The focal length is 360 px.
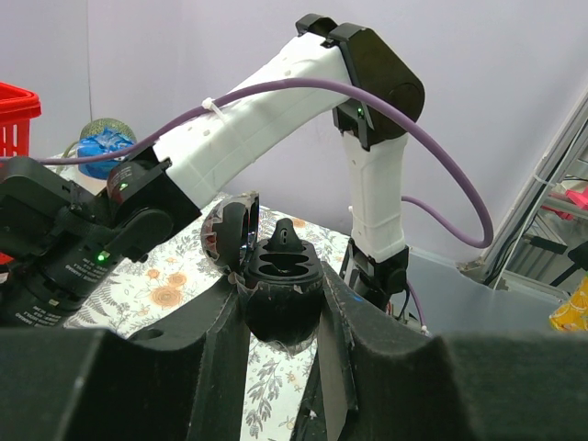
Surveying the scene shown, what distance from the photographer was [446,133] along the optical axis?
0.72 meters

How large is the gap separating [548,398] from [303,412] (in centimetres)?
45.1

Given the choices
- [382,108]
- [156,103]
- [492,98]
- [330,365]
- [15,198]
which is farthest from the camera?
[156,103]

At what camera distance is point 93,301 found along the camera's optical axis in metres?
0.50

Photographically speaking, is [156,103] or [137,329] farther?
[156,103]

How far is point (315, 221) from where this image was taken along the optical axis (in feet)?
2.91

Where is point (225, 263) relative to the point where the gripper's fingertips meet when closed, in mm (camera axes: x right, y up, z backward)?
(-16, 7, 47)

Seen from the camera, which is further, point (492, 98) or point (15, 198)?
point (492, 98)

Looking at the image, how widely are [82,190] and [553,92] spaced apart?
0.76 metres

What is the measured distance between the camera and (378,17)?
0.66 metres

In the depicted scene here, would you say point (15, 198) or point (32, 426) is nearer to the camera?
point (32, 426)

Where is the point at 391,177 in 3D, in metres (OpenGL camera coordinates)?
(0.123, 0.054, -0.423)

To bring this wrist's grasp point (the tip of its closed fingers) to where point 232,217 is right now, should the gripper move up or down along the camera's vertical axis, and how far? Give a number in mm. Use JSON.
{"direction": "up", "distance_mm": 20}

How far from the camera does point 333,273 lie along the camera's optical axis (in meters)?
0.12

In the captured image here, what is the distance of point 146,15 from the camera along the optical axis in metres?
0.78

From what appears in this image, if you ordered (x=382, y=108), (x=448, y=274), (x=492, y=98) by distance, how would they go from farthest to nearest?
(x=448, y=274), (x=492, y=98), (x=382, y=108)

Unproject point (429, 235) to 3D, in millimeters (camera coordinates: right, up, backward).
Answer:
(330, -27, -831)

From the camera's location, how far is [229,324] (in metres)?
0.08

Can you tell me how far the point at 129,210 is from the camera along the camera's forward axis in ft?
0.94

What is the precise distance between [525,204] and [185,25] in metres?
0.80

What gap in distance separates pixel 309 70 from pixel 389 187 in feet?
0.62

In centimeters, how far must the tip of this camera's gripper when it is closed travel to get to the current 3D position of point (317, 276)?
3.5

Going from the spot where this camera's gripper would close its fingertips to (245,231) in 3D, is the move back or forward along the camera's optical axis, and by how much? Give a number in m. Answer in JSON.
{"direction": "back", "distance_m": 0.040}

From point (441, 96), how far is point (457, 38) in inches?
3.96

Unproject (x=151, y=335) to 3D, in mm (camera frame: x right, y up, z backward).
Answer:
(-27, -22, -71)

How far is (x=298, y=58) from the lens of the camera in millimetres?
305

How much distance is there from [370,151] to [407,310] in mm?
356
